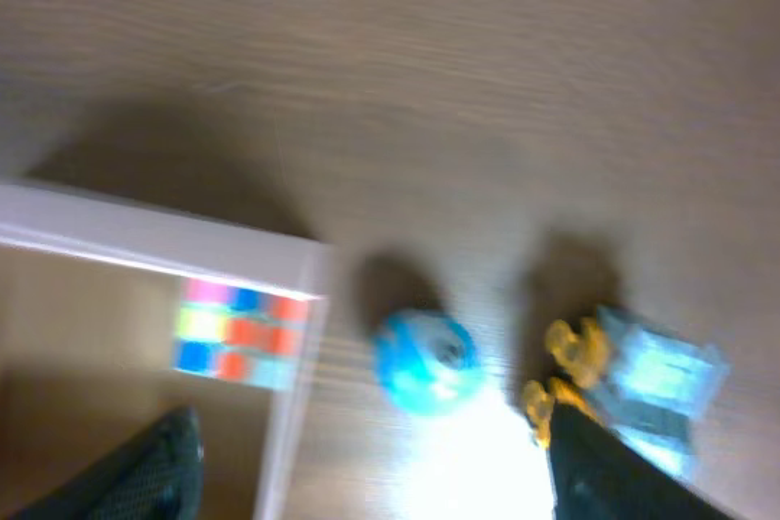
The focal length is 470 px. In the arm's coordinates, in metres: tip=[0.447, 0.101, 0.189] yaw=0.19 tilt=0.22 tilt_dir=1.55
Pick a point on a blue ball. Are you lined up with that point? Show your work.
Blue ball: pixel (428, 366)
Where the gripper would land: (347, 248)
Gap right in the picture ≈ 0.041 m
Gap up in the picture ≈ -0.052 m
Picture right, in the arm's axes = (cos(yaw), sin(yaw)) = (cos(0.19), sin(0.19)) = (0.982, 0.189)
Picture up, in the arm's axes = (-sin(yaw), cos(yaw)) = (-0.189, 0.982)
Move = gap right · picture right + gap up · picture up = 0.041 · (0.982, 0.189) + (-0.052) · (-0.189, 0.982) = (0.050, -0.043) m
Goal = tip + move = (0.447, 0.101) + (0.050, -0.043) = (0.497, 0.058) m
Distance to move = √(0.050² + (-0.043)²) = 0.066 m
Lined up (within 0.02 m)? 0.066 ≥ 0.02, so no
